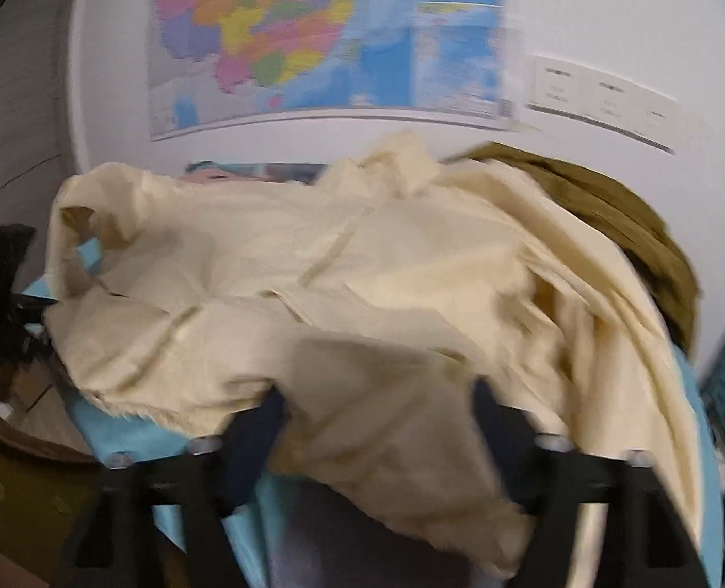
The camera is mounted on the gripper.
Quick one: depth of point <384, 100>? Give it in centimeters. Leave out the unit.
47.2
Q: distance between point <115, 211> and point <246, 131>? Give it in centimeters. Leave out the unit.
35.4
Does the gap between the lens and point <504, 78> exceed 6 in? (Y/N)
Y
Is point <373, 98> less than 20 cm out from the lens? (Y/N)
N
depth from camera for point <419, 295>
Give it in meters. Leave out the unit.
0.218
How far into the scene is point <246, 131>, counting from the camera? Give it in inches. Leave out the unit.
24.4
